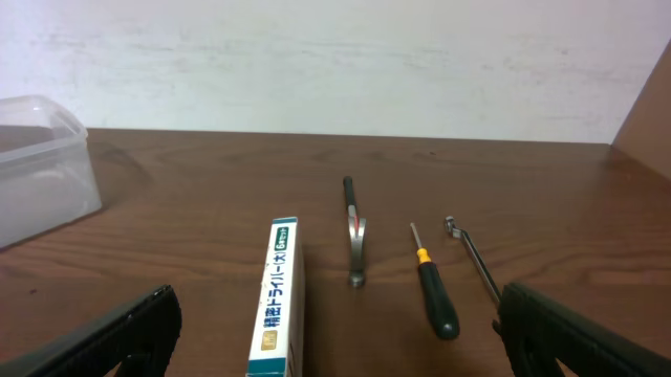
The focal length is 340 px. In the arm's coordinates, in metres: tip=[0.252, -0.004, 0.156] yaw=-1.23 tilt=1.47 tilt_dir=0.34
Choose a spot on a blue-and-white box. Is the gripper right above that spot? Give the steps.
Blue-and-white box: pixel (280, 296)
Spot straight below the gripper: below the picture
Error right in the picture ≈ -0.029 m
Error up in the picture ≈ 0.074 m
Picture right, in the arm's axes = (cos(yaw), sin(yaw)) = (cos(-1.23), sin(-1.23)) = (0.334, -0.942)
Picture up, in the arm's axes = (-sin(yaw), cos(yaw)) = (0.942, 0.334)
Move = error right · picture right + error up · picture up = -0.029 · (0.334, -0.942) + 0.074 · (0.942, 0.334) = (0.060, 0.052) m
Target = tip + move = (0.252, -0.004) + (0.060, 0.052) = (0.312, 0.048) m
Distance to move = √(0.060² + 0.052²) = 0.079 m
Lined up (within 0.02 m)? 0.079 ≥ 0.02, so no
